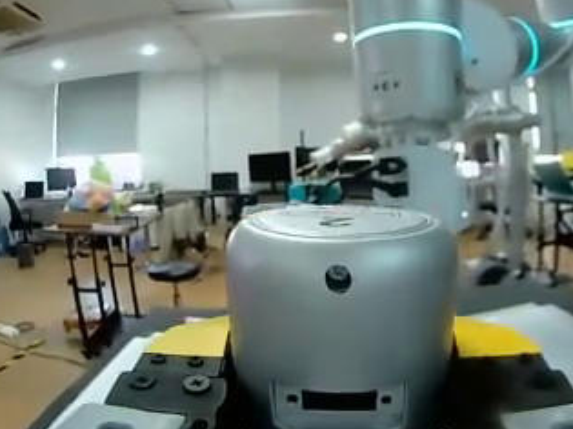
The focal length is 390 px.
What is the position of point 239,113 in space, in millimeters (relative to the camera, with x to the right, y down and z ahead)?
(-632, -1283, 4850)

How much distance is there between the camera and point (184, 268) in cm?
235.5

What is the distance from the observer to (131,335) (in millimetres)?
514

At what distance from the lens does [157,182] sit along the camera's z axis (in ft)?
16.163

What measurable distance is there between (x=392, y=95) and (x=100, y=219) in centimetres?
190.8

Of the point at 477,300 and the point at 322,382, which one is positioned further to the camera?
the point at 477,300

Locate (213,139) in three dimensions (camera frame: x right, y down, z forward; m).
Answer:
(-0.958, -0.951, 4.884)

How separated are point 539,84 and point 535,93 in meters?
0.139

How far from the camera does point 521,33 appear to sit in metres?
0.433

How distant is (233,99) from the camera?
4826 millimetres

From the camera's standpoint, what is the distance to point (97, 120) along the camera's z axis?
4800 mm

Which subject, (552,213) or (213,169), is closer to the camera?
(552,213)

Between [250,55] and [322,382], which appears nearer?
[322,382]

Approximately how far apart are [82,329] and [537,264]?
2.801 m

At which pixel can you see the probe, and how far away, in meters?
(341, 379), 0.072 meters

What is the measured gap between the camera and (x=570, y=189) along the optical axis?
1.824m

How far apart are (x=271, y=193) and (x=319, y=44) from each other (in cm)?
195.5

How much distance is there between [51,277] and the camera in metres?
3.480
